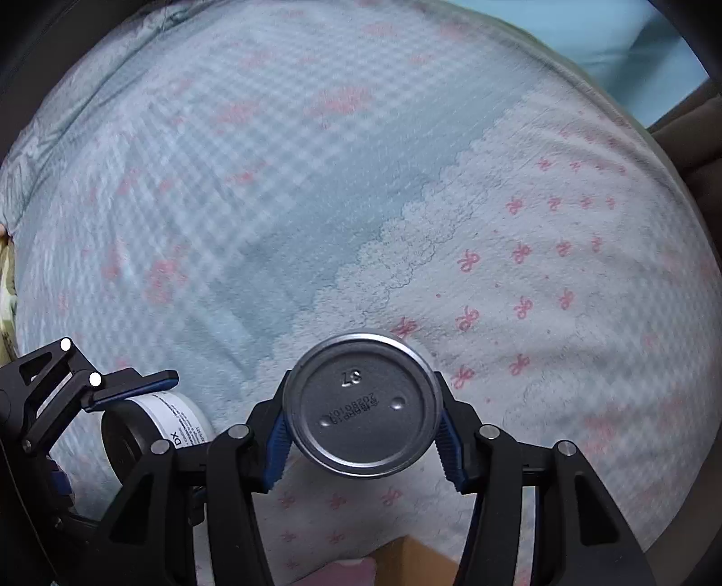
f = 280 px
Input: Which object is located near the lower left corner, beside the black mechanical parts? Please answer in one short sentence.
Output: It is a white cylindrical container with a black lid and a printed label.
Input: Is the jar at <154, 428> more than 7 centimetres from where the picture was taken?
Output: yes
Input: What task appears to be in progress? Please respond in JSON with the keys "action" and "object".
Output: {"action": "gripping", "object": "metal can"}
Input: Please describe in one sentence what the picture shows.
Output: A black gripper holds a grey metal can above a pale blue and white cloth with pink patterns, while a white container with a black lid is visible at the lower left.
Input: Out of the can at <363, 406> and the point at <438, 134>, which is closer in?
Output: the can at <363, 406>
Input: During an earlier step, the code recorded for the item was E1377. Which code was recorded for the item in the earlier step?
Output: The code was E1377.
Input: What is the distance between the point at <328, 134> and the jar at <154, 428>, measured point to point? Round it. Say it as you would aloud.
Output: twenty-four centimetres
